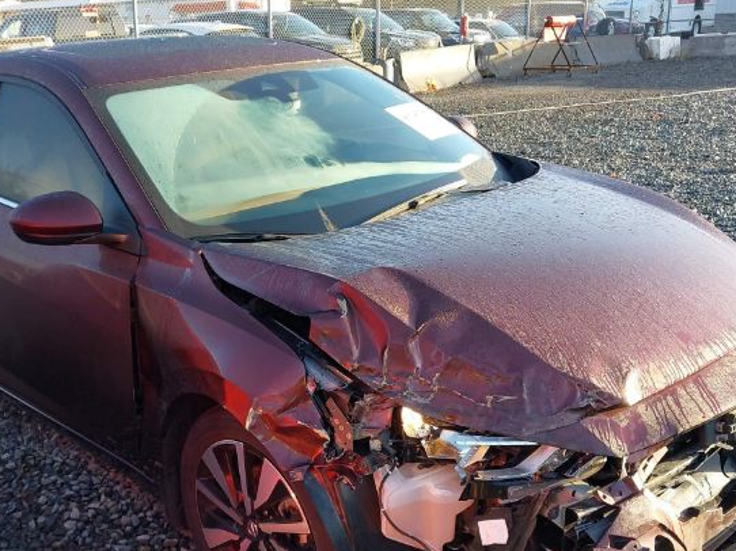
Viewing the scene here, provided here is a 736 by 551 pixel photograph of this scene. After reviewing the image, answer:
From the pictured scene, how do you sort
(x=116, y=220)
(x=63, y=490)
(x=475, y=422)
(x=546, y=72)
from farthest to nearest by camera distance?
1. (x=546, y=72)
2. (x=63, y=490)
3. (x=116, y=220)
4. (x=475, y=422)

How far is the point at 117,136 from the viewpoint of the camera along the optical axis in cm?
313

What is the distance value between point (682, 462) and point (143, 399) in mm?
1654

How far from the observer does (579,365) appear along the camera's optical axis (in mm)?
2268

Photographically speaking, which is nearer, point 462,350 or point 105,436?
point 462,350

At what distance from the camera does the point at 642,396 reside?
2.25 meters

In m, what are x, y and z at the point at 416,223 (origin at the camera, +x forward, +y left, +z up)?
(3.03, -0.16, 0.17)

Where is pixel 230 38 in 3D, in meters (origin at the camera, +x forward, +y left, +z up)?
(4.03, 0.61, 1.05)

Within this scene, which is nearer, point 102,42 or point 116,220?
point 116,220

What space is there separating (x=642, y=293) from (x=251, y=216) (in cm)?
127

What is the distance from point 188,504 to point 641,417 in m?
1.46

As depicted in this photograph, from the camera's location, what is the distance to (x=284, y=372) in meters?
2.39

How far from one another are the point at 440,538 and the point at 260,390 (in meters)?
0.61

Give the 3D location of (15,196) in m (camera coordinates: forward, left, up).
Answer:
(3.47, 1.38, 0.31)

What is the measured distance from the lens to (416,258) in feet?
8.66

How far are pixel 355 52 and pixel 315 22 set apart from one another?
263 centimetres

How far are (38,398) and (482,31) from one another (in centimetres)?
2277

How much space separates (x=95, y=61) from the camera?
3.49 meters

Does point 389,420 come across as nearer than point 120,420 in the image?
Yes

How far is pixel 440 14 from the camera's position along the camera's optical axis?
24.4 m

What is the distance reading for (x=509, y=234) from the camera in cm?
290

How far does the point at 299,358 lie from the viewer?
7.87 ft

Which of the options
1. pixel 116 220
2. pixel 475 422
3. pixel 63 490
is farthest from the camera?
pixel 63 490
